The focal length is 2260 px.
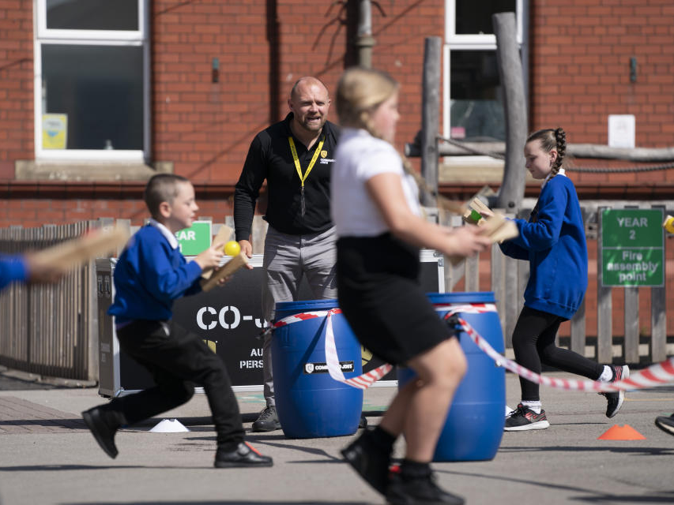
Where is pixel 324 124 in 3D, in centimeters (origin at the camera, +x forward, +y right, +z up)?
(1370, -8, 78)

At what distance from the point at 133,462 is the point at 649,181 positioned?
15.3 metres

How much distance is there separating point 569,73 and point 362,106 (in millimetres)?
17475

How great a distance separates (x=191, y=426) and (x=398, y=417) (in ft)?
20.6

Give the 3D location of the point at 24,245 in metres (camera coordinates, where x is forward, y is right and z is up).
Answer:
(21.83, -3.03, 0.06)

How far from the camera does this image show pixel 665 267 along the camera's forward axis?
21.2 meters

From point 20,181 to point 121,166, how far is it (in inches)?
49.1

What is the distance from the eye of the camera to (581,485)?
9.42 metres

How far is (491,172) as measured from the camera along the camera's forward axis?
84.6ft

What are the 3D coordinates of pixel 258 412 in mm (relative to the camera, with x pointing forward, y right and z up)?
(15833, -548, -1122)

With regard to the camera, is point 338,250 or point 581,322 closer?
point 338,250

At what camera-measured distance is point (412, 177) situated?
8697 millimetres

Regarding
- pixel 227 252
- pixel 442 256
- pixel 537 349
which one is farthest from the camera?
pixel 442 256

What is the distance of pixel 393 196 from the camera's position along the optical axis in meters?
7.90

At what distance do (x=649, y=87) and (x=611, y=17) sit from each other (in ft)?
3.00

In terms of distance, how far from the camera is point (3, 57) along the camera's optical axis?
24776 millimetres

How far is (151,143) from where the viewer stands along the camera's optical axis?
25410 millimetres

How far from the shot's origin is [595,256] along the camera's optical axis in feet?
79.6

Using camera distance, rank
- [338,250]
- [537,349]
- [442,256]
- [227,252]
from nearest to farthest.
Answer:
1. [338,250]
2. [227,252]
3. [537,349]
4. [442,256]

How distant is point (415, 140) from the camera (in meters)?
22.4

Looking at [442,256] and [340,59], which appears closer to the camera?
[442,256]

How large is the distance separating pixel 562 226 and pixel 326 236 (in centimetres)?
154
